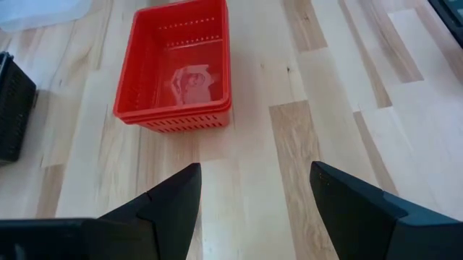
**Distance between end-effector fingertips and the red perforated basket near 174,94?**
Approximately 0.22 metres.

**How far must the arm move sideways so the gripper is aligned with the black basket near 18,87?**
About 0.31 metres left.

